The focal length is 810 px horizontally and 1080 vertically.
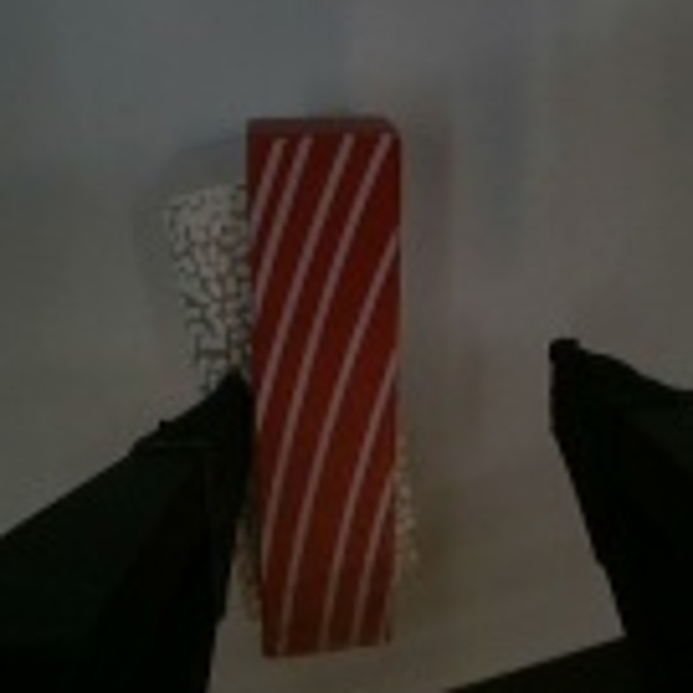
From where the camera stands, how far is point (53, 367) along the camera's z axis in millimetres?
163

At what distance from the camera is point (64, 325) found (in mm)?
160

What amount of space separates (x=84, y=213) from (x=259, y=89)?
38mm

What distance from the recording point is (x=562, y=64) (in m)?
0.144

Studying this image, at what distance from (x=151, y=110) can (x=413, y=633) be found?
10.6 cm

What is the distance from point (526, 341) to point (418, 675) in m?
0.069

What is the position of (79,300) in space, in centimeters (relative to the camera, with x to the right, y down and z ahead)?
(-5.2, -0.7, 15.8)

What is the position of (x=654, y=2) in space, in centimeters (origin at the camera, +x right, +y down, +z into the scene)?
(5.6, -4.7, 14.1)

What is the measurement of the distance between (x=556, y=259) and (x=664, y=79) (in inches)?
1.28

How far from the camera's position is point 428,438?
0.171 metres

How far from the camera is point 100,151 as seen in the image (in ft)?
0.485

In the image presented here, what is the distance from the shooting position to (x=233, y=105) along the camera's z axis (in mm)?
145

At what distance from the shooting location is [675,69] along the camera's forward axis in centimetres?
14.5

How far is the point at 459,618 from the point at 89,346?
9.4 centimetres

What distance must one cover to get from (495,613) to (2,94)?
13.2cm

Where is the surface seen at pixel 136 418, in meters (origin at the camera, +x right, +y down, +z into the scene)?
(-0.043, 0.011, 0.168)

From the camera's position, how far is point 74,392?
0.166 metres

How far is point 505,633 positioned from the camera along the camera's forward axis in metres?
0.190
